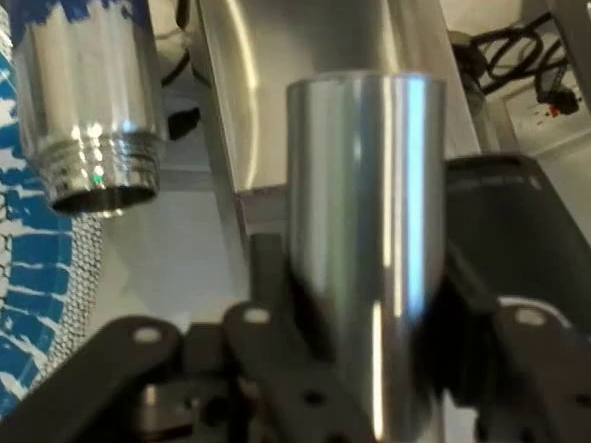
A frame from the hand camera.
[request] Camera distance of pixel x=185, y=35?
[reply] 0.561 m
[request] Depth reading at pixel x=322, y=372?
[reply] 0.104 m
[request] How far does pixel x=391, y=118 lie from the point of view of this shot?
[reply] 0.136 m
[request] What's the depth of pixel x=202, y=294 in this frame?
[reply] 0.703 m
